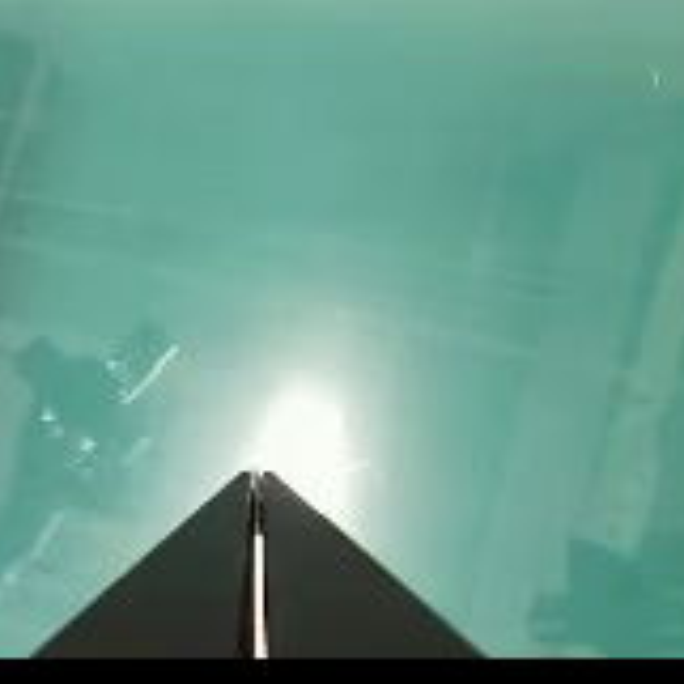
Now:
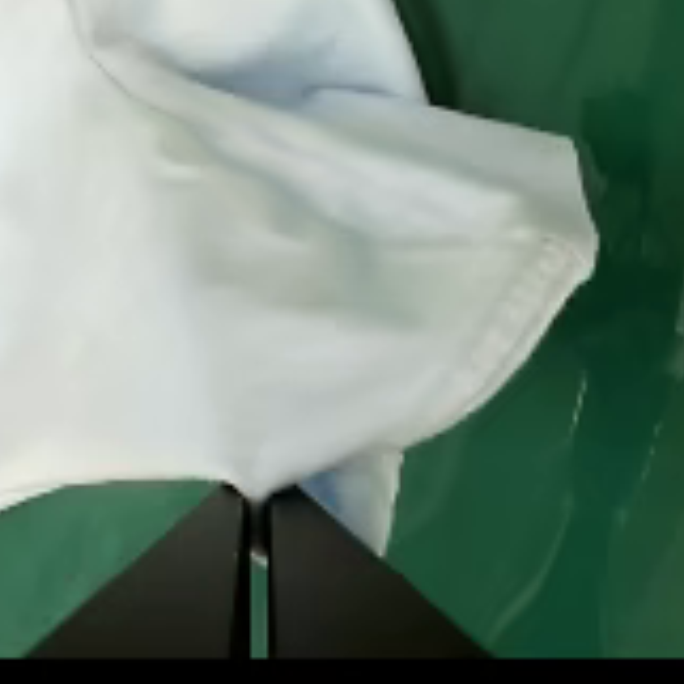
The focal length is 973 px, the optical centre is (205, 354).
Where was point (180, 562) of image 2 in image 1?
on the gripper
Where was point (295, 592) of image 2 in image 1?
on the gripper
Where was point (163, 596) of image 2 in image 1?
on the gripper
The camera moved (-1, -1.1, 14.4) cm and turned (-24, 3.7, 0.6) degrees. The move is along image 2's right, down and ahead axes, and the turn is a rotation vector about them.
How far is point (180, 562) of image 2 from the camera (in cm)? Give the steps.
In image 1: it moves with the camera, so can't triangulate
Estimated depth ≈ 12.8 cm
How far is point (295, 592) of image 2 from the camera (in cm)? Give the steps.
In image 1: it moves with the camera, so can't triangulate
Estimated depth ≈ 12.1 cm
